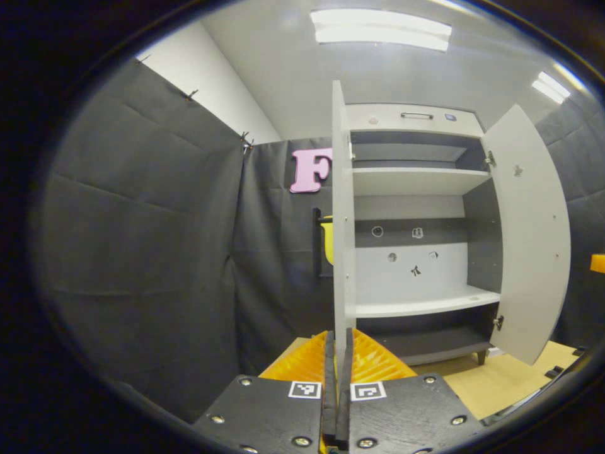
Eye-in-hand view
Operator: In this picture, how far from the camera is the surface at <279, 174>?
Options: 73.5in | 36.9in | 146.6in
Robot: 36.9in
Operator: Does the surface at <271, 292> lie beyond 20in of the camera?
Options: No | Yes
Robot: Yes
Operator: Of the two, the surface at <232, 200> and the surface at <191, 349>, which one is farther back?
Options: the surface at <232, 200> | the surface at <191, 349>
Robot: the surface at <232, 200>
Operator: Estimate how far from the lens the surface at <258, 343> is.
Options: 70.1in | 33.5in
Robot: 33.5in
Operator: The surface at <282, 238> — depth?
Options: 21.3in | 34.6in
Robot: 34.6in
